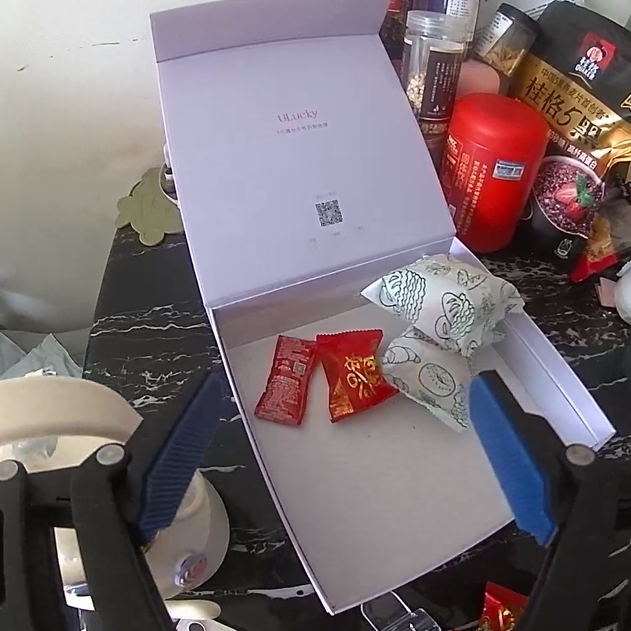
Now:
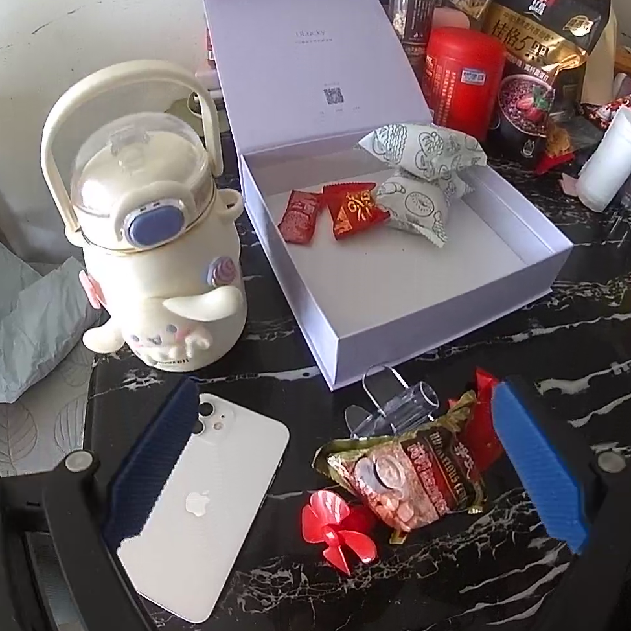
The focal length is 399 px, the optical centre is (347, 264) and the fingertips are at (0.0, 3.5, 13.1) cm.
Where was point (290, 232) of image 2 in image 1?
[276, 409]
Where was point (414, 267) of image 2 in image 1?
[426, 463]
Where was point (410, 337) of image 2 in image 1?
[413, 570]
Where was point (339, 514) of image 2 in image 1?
out of view
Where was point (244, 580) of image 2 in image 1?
out of view
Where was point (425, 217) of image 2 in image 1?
[443, 397]
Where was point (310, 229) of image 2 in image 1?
[301, 402]
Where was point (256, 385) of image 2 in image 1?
[247, 601]
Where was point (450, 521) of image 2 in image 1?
out of view
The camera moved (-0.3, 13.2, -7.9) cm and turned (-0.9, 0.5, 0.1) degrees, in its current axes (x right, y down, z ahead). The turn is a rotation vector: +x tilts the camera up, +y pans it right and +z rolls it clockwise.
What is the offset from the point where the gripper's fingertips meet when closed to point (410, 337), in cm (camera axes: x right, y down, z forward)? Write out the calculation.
Same point in image 1: (413, 570)
Lens distortion: too large to triangulate
Depth by eye ≈ 26.5 cm
Right of the camera ≈ 4.3 cm
Down from the camera ≈ 5.0 cm
From the fingertips = (right, down, depth) - fingertips = (4.3, 5.0, 26.5) - (0.0, 3.5, 13.1) = (4.3, 1.5, 13.4) cm
Between the fingers? no
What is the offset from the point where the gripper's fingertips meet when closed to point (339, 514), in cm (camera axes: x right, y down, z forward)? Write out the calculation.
Same point in image 1: out of view, so can't triangulate
Depth by eye ≈ 17.6 cm
Right of the camera ≈ -0.4 cm
Down from the camera ≈ 12.9 cm
From the fingertips = (right, down, depth) - fingertips = (-0.4, 12.9, 17.6) - (0.0, 3.5, 13.1) = (-0.4, 9.4, 4.5) cm
Between the fingers? no
